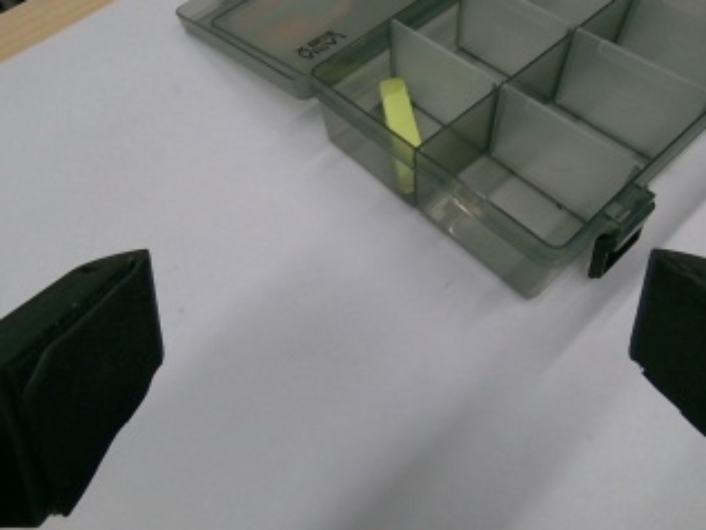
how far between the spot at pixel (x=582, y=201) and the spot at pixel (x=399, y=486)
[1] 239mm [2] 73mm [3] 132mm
[3]
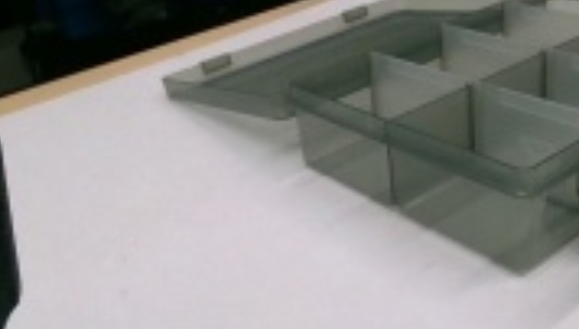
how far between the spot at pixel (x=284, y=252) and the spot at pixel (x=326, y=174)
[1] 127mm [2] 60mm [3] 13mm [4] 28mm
[2]
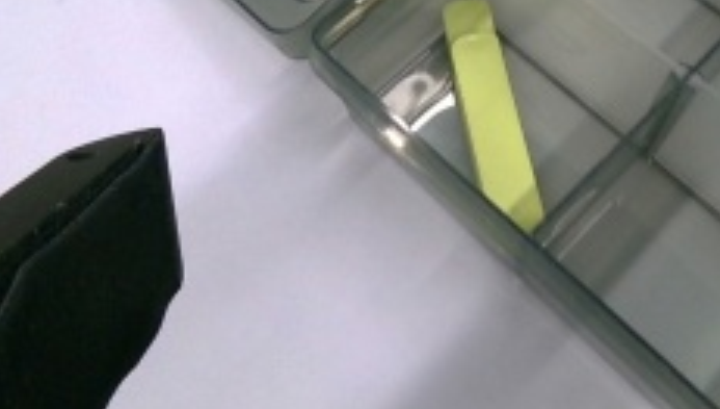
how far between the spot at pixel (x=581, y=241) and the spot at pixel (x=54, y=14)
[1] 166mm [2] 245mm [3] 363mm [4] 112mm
[1]
